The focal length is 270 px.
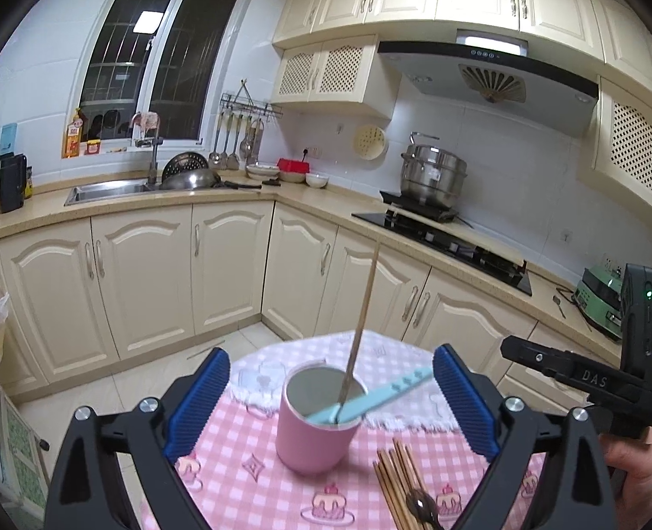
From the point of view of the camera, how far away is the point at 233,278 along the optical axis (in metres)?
1.273

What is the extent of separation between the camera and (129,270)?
2.706ft

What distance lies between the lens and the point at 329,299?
1.150 metres

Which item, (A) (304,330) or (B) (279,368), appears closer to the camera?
(B) (279,368)

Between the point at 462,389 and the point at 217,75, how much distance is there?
6.028 ft

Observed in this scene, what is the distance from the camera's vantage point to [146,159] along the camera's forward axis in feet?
3.727

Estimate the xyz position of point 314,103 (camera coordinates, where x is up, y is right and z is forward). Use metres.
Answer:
(0.968, -0.071, 1.389)

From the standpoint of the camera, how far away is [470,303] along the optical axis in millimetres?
758

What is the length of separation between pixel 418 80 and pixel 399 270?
992 mm

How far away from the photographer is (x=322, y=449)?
0.201m

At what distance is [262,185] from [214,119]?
0.590 m

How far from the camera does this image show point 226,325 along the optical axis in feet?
4.449

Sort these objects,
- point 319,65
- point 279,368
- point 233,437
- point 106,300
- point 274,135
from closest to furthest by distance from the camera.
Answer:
point 233,437
point 279,368
point 106,300
point 319,65
point 274,135

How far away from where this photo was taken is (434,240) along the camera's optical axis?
918mm

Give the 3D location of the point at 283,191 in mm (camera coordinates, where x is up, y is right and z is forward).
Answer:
(393, -227, 1368)

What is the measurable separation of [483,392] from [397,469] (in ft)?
0.851

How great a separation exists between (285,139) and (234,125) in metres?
0.445

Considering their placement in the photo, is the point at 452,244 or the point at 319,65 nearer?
the point at 452,244

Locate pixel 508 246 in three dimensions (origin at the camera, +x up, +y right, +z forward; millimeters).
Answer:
(93, 828, 1006)

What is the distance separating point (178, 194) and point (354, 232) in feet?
2.334

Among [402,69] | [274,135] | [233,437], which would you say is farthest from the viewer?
[274,135]

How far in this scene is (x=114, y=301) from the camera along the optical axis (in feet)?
2.656
